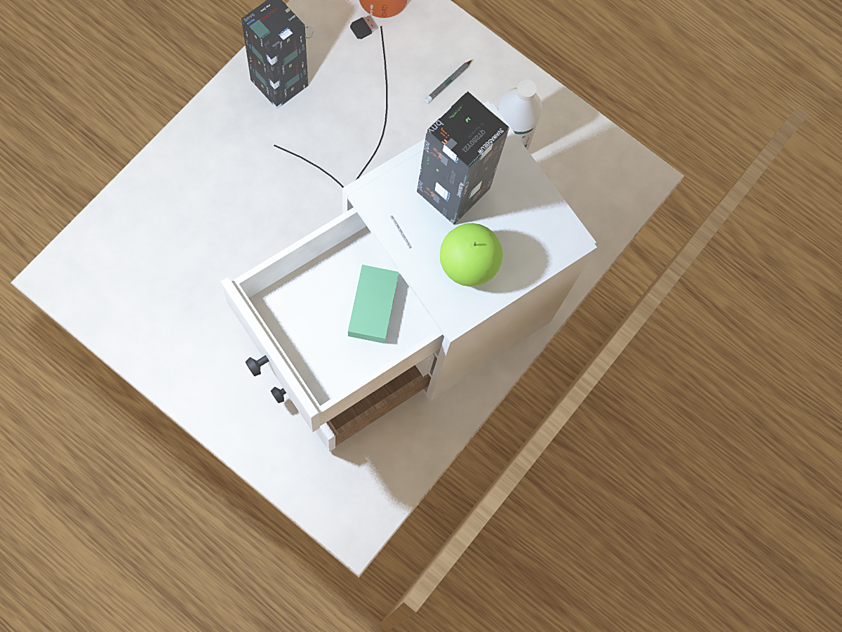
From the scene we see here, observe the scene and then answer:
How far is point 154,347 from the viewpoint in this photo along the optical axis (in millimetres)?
1911

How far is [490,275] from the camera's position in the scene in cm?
153.9

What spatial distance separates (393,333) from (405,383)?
0.240 m

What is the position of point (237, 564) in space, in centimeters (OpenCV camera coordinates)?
(-38.3, 51.8, 247.7)

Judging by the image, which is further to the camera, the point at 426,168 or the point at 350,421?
the point at 350,421

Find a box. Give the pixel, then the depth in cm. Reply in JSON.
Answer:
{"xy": [276, 51], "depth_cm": 186.3}

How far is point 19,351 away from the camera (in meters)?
2.572

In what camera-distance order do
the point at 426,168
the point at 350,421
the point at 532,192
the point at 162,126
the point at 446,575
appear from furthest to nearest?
the point at 162,126 → the point at 446,575 → the point at 350,421 → the point at 532,192 → the point at 426,168

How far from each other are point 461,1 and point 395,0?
2.862ft

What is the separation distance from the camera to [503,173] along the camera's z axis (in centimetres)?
163.5

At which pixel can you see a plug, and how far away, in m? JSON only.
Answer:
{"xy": [363, 27], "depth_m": 2.086}

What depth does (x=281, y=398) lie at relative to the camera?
5.990 ft

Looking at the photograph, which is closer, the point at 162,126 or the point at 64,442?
the point at 64,442

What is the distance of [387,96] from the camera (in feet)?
6.761

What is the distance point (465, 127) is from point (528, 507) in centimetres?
129.8

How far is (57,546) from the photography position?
2463 millimetres

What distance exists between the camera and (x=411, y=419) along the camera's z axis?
6.253ft

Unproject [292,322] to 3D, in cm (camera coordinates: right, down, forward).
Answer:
(-18.2, 0.9, 167.6)

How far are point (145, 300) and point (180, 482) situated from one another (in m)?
0.699
